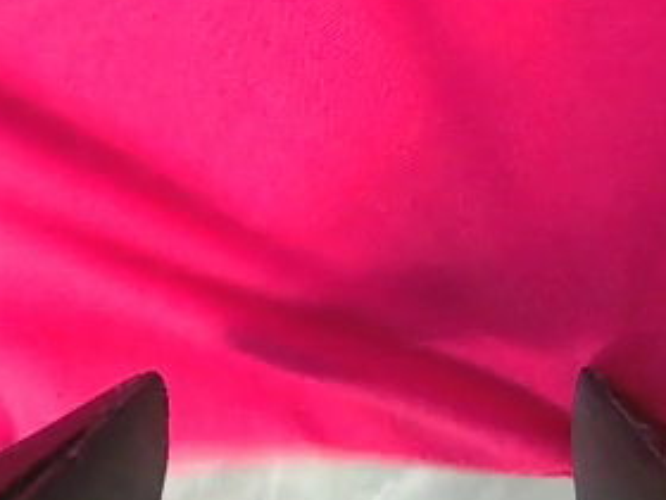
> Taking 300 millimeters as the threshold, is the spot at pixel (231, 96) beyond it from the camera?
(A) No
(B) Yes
(A)
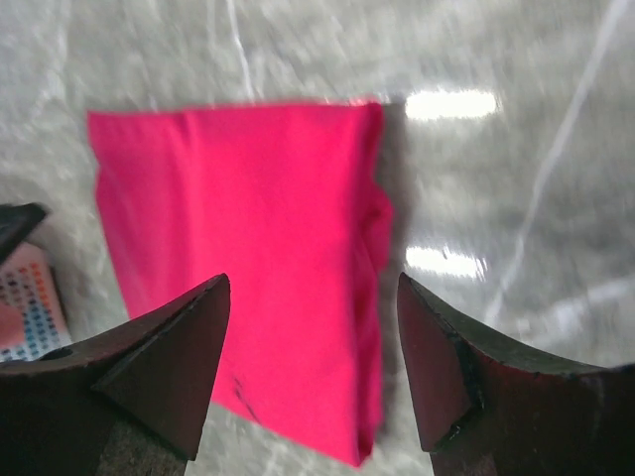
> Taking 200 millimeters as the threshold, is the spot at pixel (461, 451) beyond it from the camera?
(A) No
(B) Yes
(A)
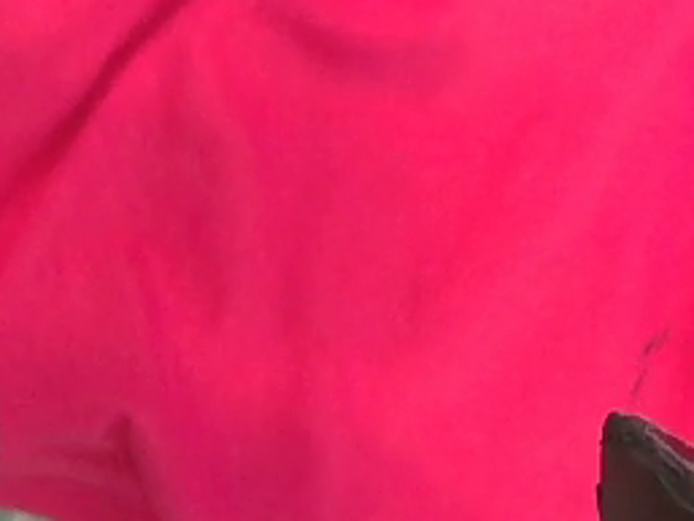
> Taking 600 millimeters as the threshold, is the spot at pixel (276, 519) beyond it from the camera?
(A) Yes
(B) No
(B)
